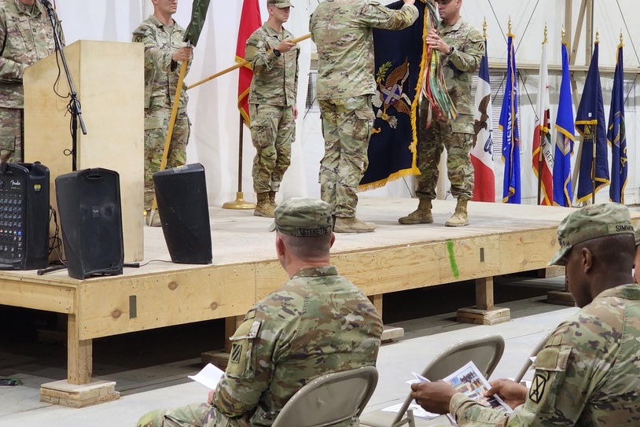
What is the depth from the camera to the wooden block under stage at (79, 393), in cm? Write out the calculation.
Edge pixels: (39, 393), (120, 394)
Real size parallel to the image plane ≈ 34.9 cm
Size in the image = √((120 - 39)² + (394 - 393)²) = 81 px
Focal length ≈ 1050 px
Distance from the camera = focal length × real size / size in the image = 1050 × 34.9 / 81 = 452.4 cm
